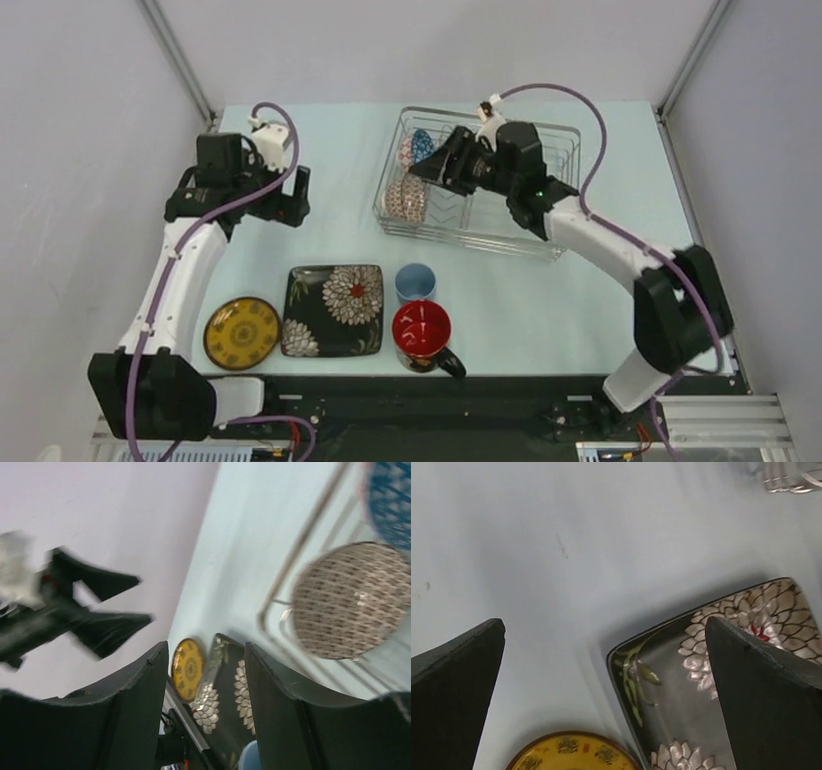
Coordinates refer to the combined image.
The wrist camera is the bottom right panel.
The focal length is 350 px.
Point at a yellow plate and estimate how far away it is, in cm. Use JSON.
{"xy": [573, 769], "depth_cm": 34.9}
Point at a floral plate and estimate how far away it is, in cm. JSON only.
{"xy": [676, 693], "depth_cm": 33.8}
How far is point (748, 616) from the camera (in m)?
0.331
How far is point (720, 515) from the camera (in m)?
0.338
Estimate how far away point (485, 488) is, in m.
0.340
